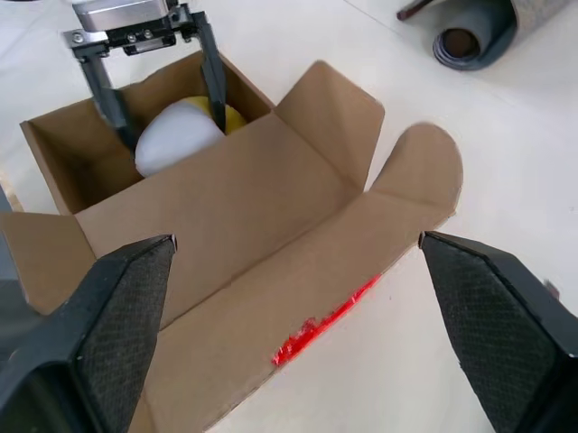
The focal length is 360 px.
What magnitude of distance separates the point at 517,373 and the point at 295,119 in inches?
9.00

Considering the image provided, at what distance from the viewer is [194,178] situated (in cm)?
23.9

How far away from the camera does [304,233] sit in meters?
0.240

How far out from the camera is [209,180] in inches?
9.48

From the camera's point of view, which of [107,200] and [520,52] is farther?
[520,52]

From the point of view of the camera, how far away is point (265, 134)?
0.867ft

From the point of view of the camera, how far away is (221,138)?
257mm

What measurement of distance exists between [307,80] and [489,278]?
0.672ft

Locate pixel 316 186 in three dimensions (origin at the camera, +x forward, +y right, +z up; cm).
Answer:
(25.7, 2.3, 2.1)

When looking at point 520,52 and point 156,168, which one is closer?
point 156,168

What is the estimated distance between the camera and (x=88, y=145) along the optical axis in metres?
0.270

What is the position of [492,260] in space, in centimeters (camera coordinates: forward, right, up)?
(7.3, 4.3, -0.9)

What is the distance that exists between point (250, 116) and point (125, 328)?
250 millimetres

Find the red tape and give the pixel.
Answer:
(320, 327)

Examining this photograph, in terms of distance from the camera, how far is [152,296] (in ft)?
0.280

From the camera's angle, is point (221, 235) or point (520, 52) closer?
point (221, 235)

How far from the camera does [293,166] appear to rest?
0.260 m

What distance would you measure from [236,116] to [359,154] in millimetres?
104
